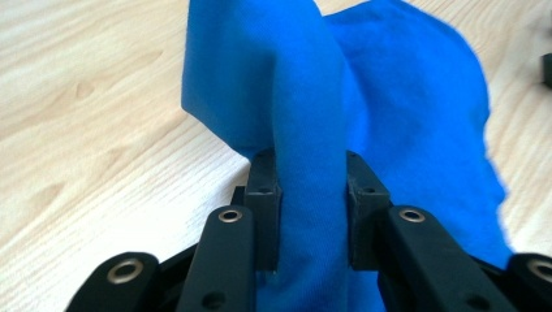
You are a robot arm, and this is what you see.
| depth excess of point (524, 207) over point (205, 70) (inches) | 2.1 |
| closer to viewer point (137, 139) vs point (435, 273) | point (435, 273) |
| depth reading for point (389, 252) (inches) | 2.8 |
| line length point (205, 70) to point (524, 207) (inches) | 7.1 |
